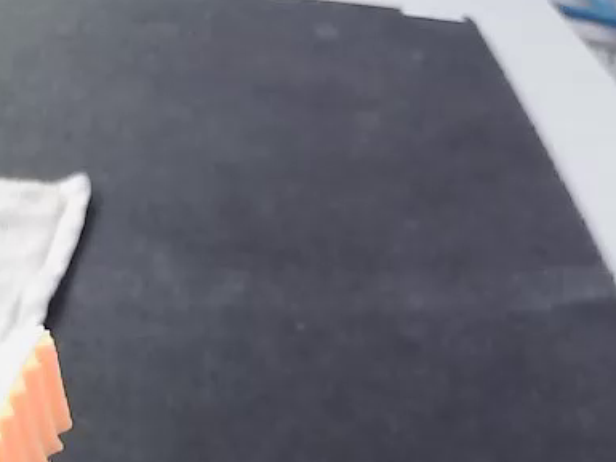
[request] How much farther off is the spot at pixel (471, 227) than the spot at pixel (463, 354)? Use a full sentence.
[reply] Depth-wise, the spot at pixel (471, 227) exceeds the spot at pixel (463, 354) by 0.107 meters.
[request] What's the camera's distance to the spot at pixel (524, 376)? Use a full sentence.
[reply] The camera is separated from the spot at pixel (524, 376) by 0.415 meters.
[request] I wonder if the spot at pixel (479, 184) is further away from the camera than the spot at pixel (381, 31). Answer yes or no.
[reply] No.
[request] What's the 3D distance the spot at pixel (524, 376) to the spot at pixel (23, 202)? Use a full sentence.
[reply] The estimated distance from the spot at pixel (23, 202) to the spot at pixel (524, 376) is 0.295 meters.
[request] Between the spot at pixel (479, 184) and the spot at pixel (381, 31), what's the distance? Use a full sentence.
[reply] The actual distance between the spot at pixel (479, 184) and the spot at pixel (381, 31) is close to 0.297 meters.
[request] Say the depth of the spot at pixel (23, 202). Use a full sentence.
[reply] Seen from the camera, the spot at pixel (23, 202) lies at a depth of 0.490 meters.
[request] quick q: the spot at pixel (383, 339) under 0.2 meters from the cam? Answer yes or no.
[reply] No.
[request] Could you work out the distance between the spot at pixel (471, 227) and the spot at pixel (463, 354)? Use a full sentence.
[reply] The direct distance between the spot at pixel (471, 227) and the spot at pixel (463, 354) works out to 0.126 meters.
